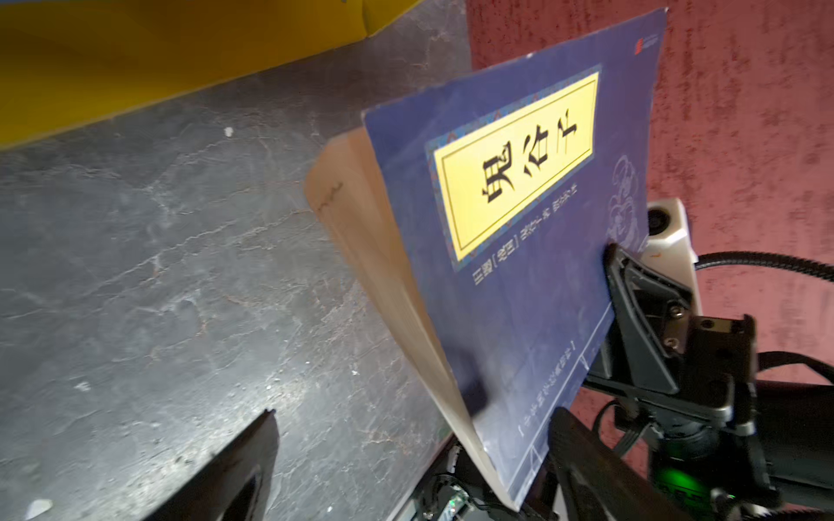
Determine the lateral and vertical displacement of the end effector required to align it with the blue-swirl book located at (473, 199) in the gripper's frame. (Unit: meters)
Right by 0.018 m / up by 0.065 m
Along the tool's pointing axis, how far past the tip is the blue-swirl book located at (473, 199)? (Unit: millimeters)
19 mm
